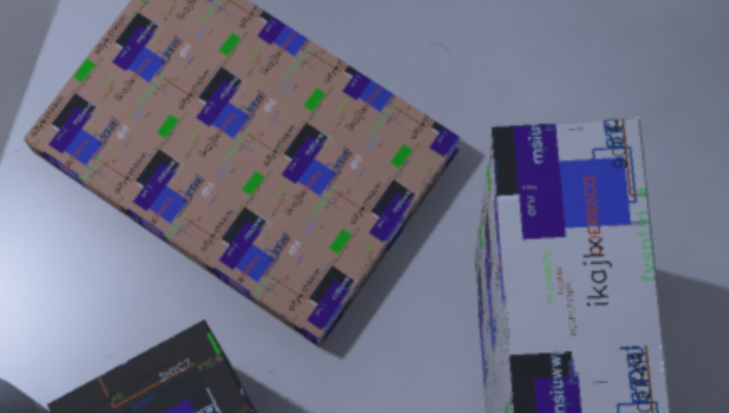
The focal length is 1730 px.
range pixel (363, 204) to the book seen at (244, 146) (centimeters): 7
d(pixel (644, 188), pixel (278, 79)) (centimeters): 28
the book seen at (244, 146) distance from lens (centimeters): 88
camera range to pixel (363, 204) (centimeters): 87
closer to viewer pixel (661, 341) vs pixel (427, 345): pixel (661, 341)
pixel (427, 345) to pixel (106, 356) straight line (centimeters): 16
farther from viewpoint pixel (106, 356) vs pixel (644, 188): pixel (106, 356)
